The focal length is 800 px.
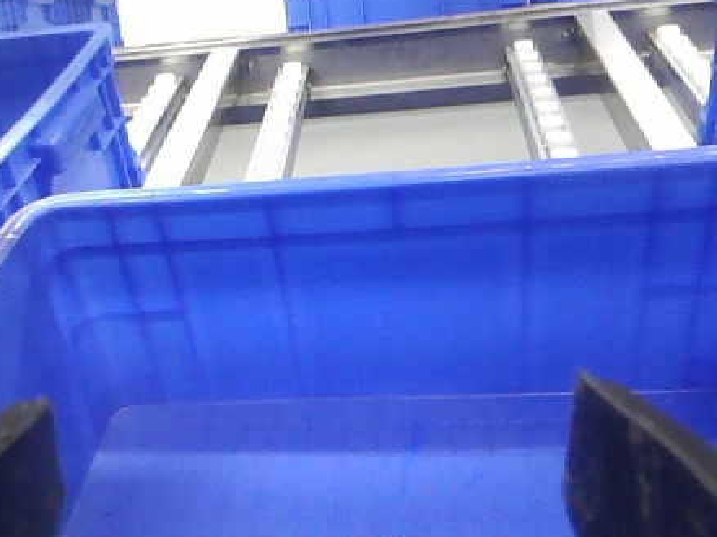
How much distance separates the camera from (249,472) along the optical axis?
48.0cm

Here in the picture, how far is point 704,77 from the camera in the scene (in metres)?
0.921

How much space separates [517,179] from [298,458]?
8.23 inches

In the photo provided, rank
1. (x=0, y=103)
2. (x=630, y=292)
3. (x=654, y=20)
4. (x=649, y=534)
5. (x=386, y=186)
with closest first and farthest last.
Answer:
1. (x=649, y=534)
2. (x=386, y=186)
3. (x=630, y=292)
4. (x=0, y=103)
5. (x=654, y=20)

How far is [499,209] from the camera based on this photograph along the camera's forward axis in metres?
0.437

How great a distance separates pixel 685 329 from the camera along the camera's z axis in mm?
479

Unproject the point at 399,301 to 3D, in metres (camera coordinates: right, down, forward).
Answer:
(0.024, 0.019, 0.474)

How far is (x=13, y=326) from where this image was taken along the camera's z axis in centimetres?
41.1

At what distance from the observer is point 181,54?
1.079 m

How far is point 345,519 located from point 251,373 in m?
0.112

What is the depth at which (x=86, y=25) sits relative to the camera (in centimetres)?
71.9

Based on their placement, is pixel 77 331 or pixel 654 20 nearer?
pixel 77 331

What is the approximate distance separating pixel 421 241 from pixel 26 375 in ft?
0.743

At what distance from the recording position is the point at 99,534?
17.79 inches

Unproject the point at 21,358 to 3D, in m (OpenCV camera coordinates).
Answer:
(-0.179, 0.048, 0.418)

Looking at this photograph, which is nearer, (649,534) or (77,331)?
(649,534)

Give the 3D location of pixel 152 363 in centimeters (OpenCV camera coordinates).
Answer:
(-13.2, 6.1, 50.9)

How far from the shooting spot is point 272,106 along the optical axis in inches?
37.65

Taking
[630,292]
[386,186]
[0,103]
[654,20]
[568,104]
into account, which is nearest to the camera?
[386,186]

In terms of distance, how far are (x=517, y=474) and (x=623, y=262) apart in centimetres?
13.2

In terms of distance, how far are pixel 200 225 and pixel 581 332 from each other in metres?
0.230

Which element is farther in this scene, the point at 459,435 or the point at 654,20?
the point at 654,20

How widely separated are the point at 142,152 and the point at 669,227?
60.1cm
